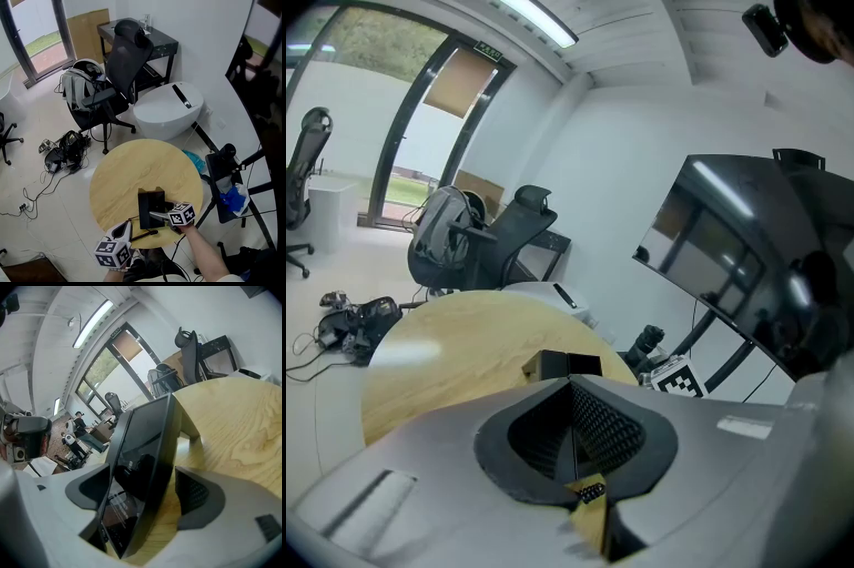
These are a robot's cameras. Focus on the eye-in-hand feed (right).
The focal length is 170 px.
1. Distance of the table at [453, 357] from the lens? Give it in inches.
approx. 9.0 inches
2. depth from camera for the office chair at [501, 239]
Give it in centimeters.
approx. 97.2 centimeters
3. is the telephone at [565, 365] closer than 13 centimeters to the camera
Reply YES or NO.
NO
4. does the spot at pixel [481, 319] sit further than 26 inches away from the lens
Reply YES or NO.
NO
